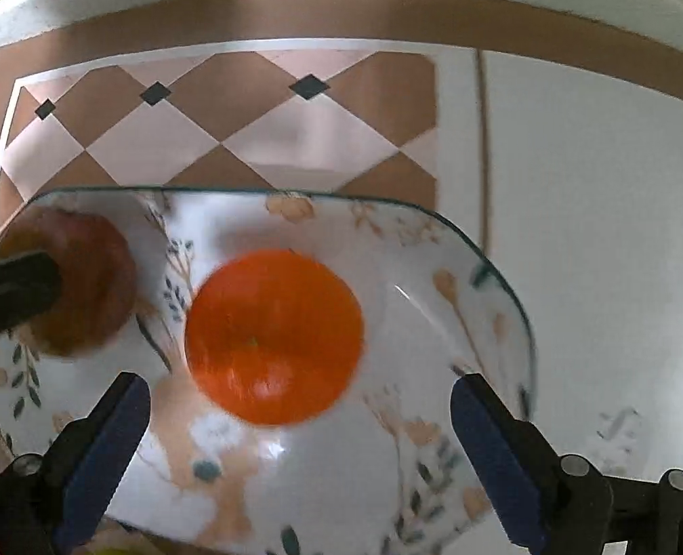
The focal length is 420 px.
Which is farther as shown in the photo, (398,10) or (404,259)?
(398,10)

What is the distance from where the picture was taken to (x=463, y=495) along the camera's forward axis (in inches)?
6.77

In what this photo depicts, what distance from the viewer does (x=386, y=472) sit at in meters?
0.17

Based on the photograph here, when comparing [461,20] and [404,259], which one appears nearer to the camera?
[404,259]

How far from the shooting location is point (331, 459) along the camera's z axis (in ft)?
0.57

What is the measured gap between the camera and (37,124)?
0.20 m

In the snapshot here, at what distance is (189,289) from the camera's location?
0.18 metres

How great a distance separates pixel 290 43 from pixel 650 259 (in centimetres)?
21.9

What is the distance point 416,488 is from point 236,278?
12.2 centimetres

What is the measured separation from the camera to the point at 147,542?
18.7 cm

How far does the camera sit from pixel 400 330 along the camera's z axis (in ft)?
0.56

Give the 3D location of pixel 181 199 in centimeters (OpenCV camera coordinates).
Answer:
(-6.7, -3.3, 16.6)

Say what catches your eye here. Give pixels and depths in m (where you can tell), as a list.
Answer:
- apple [97,278]
- floral plate [369,474]: 0.170 m
- orange [274,335]

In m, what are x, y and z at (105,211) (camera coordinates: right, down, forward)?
(-0.106, -0.029, 0.166)

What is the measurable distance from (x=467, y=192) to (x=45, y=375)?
23.8 centimetres

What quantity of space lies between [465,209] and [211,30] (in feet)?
0.54

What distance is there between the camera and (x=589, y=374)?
17.6cm

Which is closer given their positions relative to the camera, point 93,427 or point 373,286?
point 93,427
